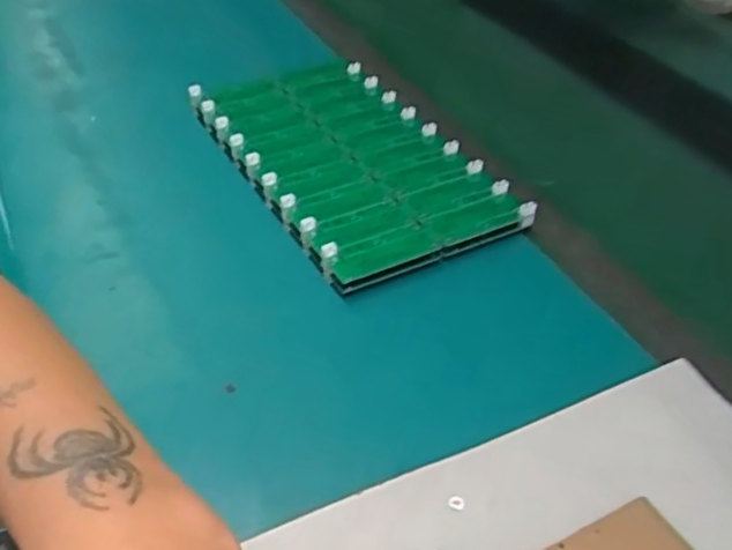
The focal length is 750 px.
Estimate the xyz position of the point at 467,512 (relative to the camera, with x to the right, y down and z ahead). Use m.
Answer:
(0.044, 0.103, 0.323)

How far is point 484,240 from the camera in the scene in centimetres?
46.8

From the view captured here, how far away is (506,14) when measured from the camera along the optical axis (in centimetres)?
80.5

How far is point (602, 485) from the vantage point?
32.9 centimetres

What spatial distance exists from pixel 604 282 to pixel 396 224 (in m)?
0.130

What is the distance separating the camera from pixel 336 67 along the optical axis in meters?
0.624

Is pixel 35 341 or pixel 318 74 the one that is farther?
pixel 318 74

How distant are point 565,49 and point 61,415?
66.2 centimetres

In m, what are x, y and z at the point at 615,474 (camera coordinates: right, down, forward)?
(0.111, 0.089, 0.332)

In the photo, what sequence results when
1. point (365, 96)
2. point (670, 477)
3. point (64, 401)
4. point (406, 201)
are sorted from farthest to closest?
point (365, 96) → point (406, 201) → point (670, 477) → point (64, 401)

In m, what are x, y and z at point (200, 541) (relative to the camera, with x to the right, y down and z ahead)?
(-0.050, 0.080, 0.224)

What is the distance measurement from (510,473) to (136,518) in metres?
0.172

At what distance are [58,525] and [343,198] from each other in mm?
299

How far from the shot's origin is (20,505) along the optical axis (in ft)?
0.766

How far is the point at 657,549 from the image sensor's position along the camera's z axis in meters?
0.309

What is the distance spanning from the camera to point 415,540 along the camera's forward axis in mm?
311

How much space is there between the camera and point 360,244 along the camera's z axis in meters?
0.450

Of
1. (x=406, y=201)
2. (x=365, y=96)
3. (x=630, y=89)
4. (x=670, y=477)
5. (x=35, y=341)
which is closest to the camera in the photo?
(x=35, y=341)

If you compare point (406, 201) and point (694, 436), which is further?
point (406, 201)

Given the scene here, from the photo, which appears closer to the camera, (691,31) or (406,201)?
(406,201)

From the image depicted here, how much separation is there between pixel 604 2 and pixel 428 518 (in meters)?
0.714

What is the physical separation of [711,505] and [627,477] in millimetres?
37

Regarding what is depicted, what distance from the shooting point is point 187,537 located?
22.3 centimetres
